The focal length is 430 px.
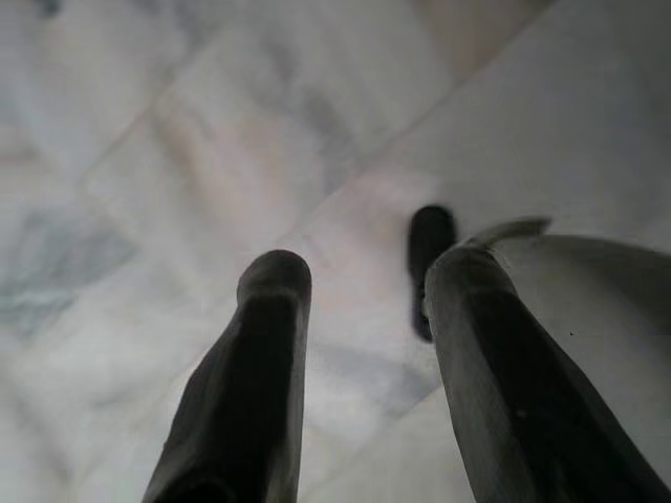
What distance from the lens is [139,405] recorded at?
647 mm

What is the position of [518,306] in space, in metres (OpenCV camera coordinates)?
(0.032, 0.010, 0.075)

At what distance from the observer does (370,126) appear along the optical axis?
586 millimetres

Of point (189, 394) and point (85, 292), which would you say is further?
point (85, 292)

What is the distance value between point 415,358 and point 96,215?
0.511 meters

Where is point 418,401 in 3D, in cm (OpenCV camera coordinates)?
(11.7, 22.2, 62.1)

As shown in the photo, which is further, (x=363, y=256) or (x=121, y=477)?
(x=121, y=477)

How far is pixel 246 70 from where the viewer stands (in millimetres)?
615

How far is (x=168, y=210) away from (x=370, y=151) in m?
0.302

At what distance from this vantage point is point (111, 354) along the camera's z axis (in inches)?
25.27

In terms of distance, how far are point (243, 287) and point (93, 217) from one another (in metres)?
0.641

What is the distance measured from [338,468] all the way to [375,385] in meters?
0.142

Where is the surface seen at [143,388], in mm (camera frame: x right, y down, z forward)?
(-297, 210, 644)

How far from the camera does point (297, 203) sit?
60.3 centimetres

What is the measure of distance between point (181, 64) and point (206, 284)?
0.325 meters

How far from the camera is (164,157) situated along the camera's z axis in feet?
1.996

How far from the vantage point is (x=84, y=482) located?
2.182 ft

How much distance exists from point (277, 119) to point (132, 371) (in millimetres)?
432

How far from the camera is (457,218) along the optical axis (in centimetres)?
59.5

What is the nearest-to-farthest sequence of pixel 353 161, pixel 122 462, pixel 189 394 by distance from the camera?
pixel 189 394 < pixel 353 161 < pixel 122 462

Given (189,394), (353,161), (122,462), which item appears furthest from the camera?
(122,462)

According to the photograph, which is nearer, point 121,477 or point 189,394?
point 189,394

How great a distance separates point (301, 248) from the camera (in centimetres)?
60.9
